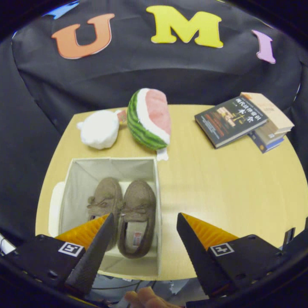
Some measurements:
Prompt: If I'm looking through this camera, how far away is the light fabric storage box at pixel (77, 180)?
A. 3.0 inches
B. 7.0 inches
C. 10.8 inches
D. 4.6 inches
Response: C

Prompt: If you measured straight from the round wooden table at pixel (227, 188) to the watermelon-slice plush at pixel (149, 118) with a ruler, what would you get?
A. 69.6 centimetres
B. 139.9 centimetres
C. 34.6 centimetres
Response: C

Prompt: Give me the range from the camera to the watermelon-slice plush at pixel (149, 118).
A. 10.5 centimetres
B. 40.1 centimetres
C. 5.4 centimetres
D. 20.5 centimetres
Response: B

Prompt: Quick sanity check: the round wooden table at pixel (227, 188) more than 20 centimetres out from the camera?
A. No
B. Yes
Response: B

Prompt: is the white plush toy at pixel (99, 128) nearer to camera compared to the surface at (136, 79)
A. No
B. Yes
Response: B

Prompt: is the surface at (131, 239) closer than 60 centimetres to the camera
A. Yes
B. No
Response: A

